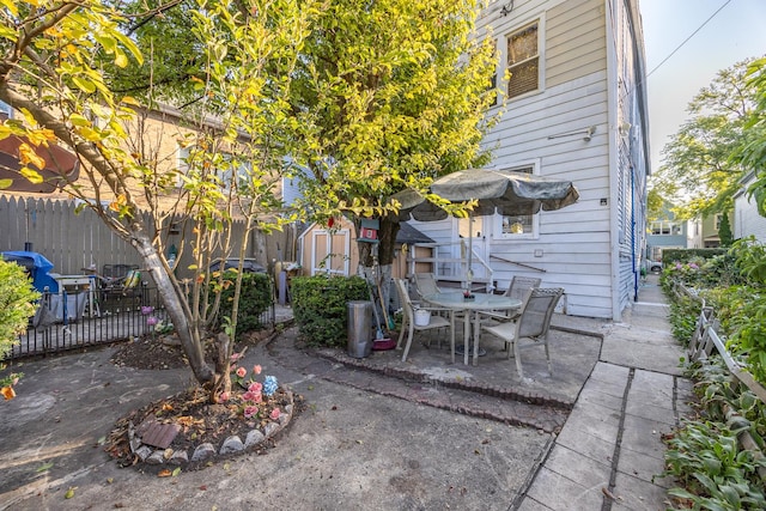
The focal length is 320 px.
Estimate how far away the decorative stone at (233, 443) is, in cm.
230.3
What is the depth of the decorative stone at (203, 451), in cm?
223.2
